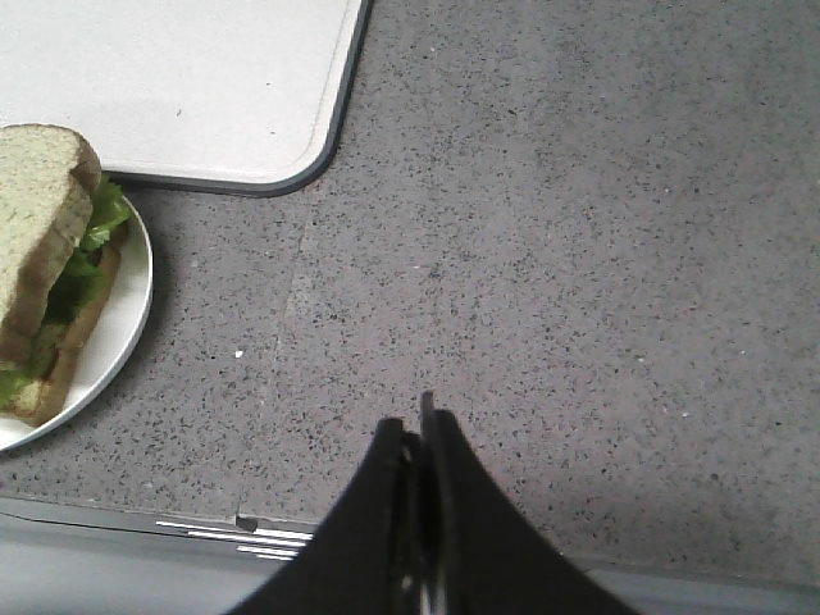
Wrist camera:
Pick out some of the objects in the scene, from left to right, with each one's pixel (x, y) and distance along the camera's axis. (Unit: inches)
1. sandwich: [63, 228], 12.5 in
2. white plate: [121, 323], 14.1 in
3. white cutting board: [240, 95], 17.1 in

